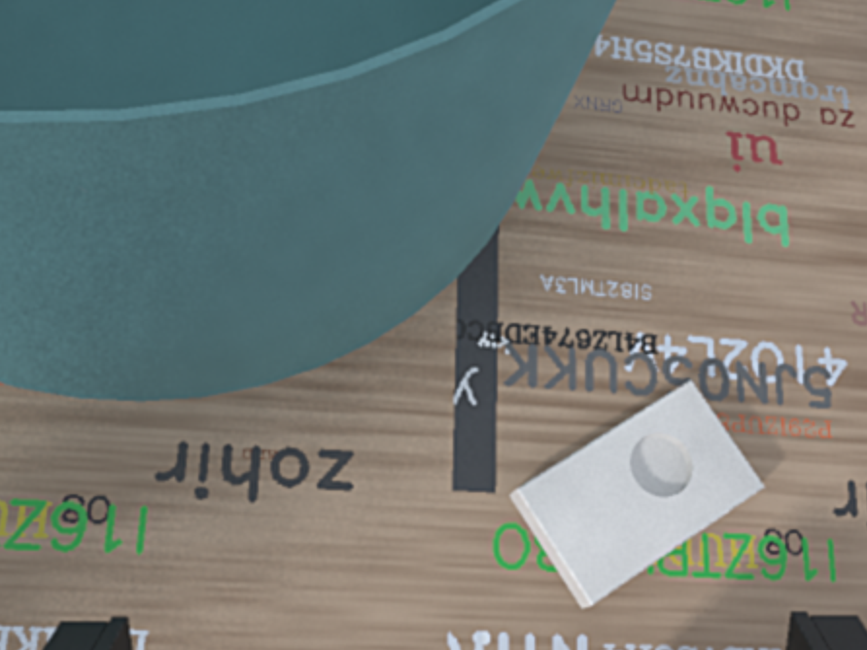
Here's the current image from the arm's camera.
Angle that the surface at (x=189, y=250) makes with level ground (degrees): 89°
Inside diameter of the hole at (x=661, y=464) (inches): 0.7 inches
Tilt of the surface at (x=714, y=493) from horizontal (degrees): 0°
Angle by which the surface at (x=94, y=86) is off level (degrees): 0°
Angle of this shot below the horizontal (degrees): 68°
